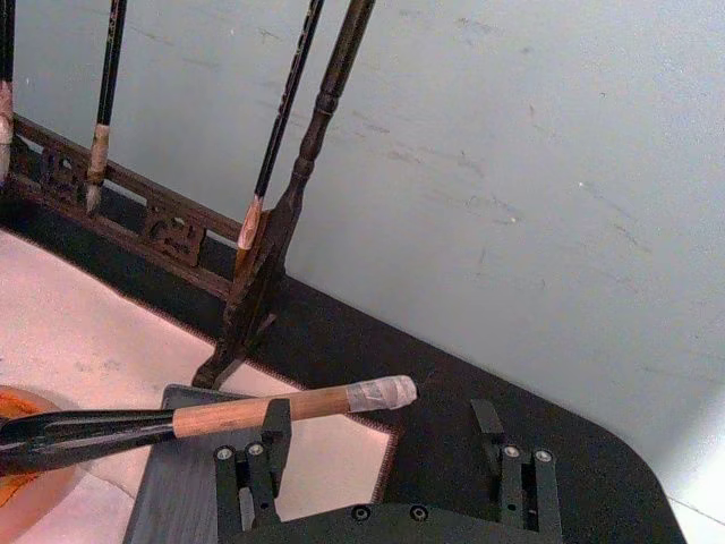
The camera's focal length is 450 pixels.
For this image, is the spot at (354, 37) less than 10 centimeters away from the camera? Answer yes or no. No
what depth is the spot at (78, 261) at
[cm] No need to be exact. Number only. 37
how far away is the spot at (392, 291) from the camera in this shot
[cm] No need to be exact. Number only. 47
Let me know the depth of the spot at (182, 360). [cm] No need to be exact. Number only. 32
